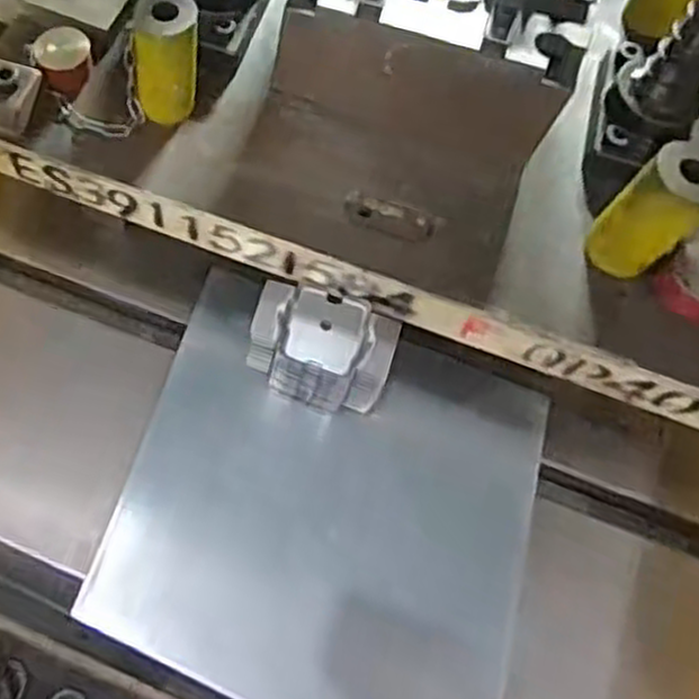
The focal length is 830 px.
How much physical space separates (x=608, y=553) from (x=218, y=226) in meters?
0.342

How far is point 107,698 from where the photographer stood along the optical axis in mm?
675

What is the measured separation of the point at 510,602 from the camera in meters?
0.624

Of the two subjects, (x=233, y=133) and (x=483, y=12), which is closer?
(x=483, y=12)

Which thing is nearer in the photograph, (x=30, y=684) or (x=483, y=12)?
(x=483, y=12)

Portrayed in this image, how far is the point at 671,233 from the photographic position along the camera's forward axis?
1.696ft

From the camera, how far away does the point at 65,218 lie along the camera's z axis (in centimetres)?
64.2

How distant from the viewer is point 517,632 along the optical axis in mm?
654

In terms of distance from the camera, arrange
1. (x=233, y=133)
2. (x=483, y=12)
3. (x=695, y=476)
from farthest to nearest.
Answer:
(x=695, y=476)
(x=233, y=133)
(x=483, y=12)

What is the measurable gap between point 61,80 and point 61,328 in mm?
202

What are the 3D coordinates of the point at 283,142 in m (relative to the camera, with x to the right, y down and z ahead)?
(-0.044, -0.143, 0.564)

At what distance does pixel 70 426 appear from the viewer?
2.064 ft

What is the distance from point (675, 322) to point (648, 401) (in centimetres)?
5.2

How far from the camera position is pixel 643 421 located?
700mm

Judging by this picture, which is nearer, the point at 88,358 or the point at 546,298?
the point at 546,298

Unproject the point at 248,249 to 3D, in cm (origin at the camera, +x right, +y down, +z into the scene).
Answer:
(-6.9, -6.9, 57.0)

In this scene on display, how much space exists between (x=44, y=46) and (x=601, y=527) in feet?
1.663

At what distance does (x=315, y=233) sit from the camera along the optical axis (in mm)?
538

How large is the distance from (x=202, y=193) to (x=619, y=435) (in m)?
0.365

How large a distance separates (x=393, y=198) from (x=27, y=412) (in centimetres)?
31.7

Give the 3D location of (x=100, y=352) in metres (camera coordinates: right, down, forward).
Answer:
(-0.194, 0.003, 0.643)

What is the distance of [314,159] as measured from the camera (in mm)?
565

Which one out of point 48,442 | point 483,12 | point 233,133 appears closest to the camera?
point 483,12
